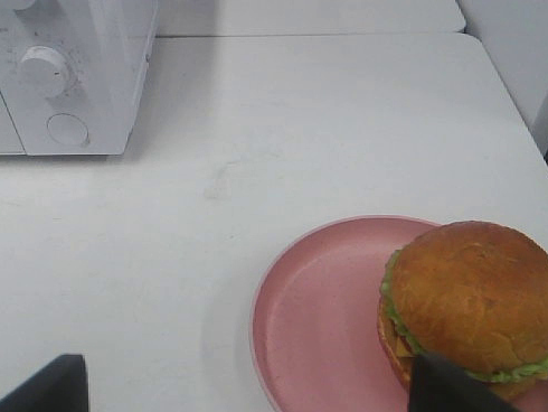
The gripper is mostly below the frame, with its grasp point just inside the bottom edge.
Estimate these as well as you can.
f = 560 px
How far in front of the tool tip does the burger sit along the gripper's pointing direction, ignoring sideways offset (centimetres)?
16.8 cm from the fingertips.
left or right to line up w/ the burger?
Looks like right.
